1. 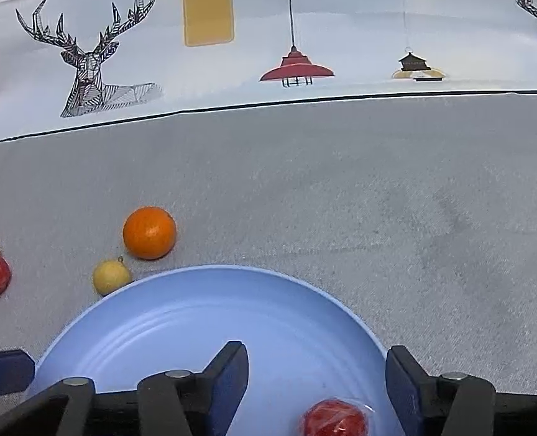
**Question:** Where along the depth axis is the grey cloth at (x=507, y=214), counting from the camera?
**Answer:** Around 0.312 metres.

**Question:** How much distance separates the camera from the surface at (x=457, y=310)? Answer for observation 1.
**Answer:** The depth is 0.259 metres.

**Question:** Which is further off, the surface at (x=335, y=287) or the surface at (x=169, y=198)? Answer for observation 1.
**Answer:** the surface at (x=169, y=198)

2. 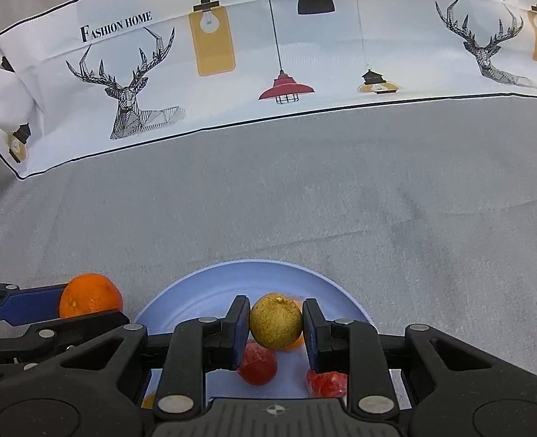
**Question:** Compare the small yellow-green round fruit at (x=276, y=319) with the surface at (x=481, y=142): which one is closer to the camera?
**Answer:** The small yellow-green round fruit at (x=276, y=319) is the nearer one.

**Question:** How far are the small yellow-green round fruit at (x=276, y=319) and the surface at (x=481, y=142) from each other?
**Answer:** Around 0.372 metres.

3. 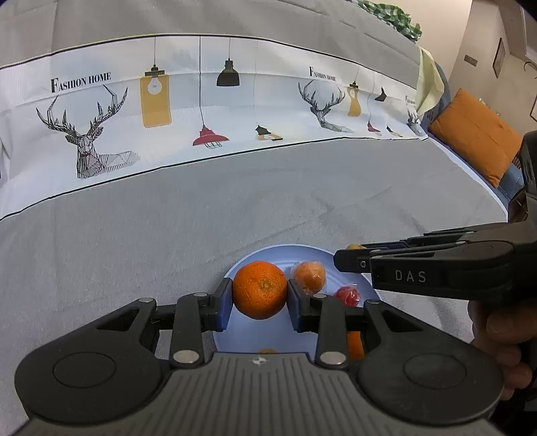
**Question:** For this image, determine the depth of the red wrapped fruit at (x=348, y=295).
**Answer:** The depth is 0.264 metres.

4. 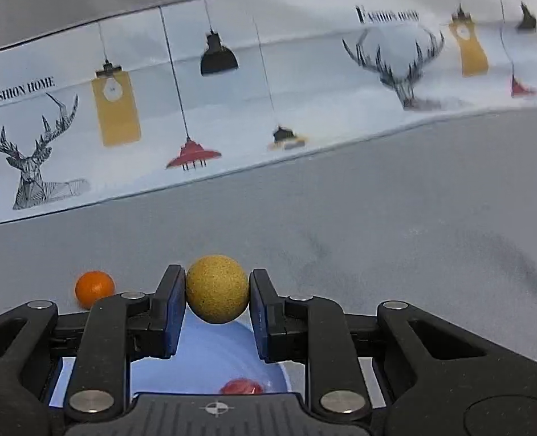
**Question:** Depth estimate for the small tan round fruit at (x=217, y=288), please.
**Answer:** Roughly 0.132 metres.

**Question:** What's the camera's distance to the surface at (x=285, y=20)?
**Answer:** Around 0.606 metres.

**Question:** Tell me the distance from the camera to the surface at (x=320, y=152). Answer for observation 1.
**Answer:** It's about 0.392 metres away.

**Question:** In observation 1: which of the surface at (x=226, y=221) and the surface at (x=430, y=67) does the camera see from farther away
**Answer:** That's the surface at (x=430, y=67).

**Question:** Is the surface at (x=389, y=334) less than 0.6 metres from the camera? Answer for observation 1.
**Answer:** Yes.

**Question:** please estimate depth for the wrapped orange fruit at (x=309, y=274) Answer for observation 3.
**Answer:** Somewhere near 0.268 metres.

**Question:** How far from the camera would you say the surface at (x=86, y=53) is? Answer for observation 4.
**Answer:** That's 0.574 metres.

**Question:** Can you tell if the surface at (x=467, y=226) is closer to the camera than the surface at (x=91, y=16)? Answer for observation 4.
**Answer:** Yes.

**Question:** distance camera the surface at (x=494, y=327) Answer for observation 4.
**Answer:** Close to 0.293 metres.

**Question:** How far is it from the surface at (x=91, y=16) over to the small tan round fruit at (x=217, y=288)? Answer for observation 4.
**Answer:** It comes to 0.593 metres.

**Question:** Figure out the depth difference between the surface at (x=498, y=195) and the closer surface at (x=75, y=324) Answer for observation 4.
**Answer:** My estimate is 0.342 metres.

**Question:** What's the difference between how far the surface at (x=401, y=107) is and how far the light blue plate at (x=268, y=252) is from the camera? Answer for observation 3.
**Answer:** Just about 0.570 metres.

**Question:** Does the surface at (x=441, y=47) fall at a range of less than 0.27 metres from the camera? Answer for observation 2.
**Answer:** No.

